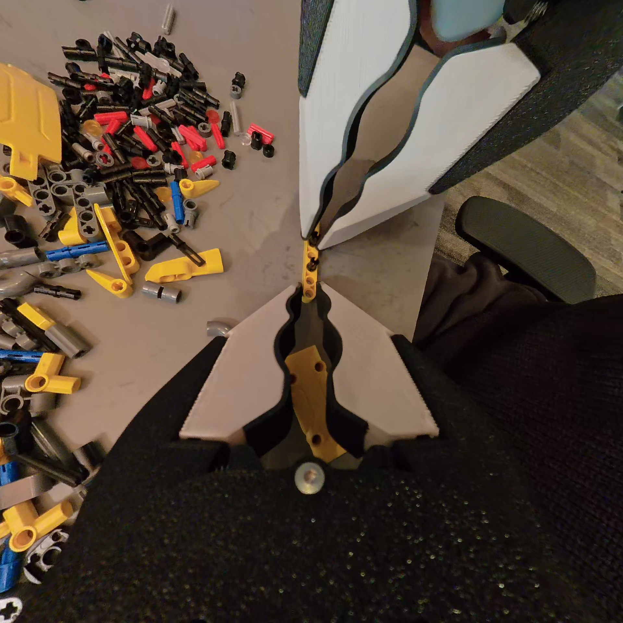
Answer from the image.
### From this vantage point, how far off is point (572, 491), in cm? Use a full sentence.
Point (572, 491) appears at a camera distance of 14.2 centimeters.

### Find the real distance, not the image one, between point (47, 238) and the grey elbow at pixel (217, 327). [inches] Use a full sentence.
The 3D distance between point (47, 238) and the grey elbow at pixel (217, 327) comes to 3.5 inches.

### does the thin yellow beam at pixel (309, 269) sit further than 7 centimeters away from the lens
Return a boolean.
True

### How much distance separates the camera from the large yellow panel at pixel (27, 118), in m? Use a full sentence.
The camera sees the large yellow panel at pixel (27, 118) at a depth of 0.122 meters.

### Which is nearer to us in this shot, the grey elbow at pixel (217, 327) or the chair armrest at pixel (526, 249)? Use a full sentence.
Looking at the grey elbow at pixel (217, 327) and the chair armrest at pixel (526, 249), what sits nearer the lens is the grey elbow.

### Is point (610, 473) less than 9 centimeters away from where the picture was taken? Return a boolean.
False

